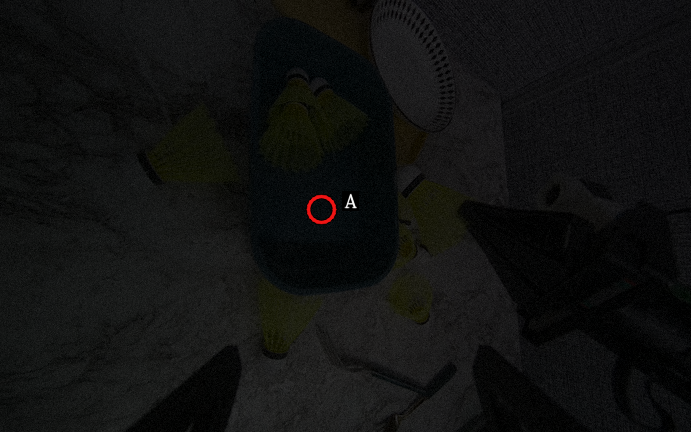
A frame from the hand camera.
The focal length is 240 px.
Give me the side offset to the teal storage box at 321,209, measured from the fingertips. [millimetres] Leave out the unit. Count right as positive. -36
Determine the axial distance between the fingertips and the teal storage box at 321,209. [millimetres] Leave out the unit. 206
